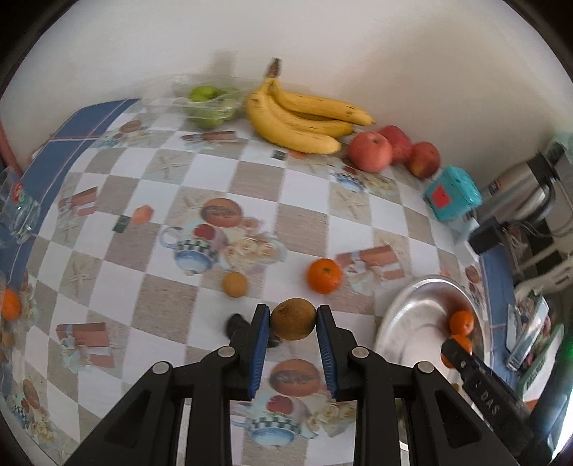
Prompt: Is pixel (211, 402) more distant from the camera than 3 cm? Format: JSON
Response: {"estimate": true}

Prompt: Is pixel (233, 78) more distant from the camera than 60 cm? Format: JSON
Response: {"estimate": false}

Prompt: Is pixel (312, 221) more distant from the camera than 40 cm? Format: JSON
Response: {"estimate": false}

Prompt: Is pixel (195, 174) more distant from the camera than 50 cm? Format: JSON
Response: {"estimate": false}

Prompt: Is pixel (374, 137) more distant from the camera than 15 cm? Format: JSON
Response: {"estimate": true}

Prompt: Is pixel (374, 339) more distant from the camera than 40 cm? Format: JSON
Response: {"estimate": false}

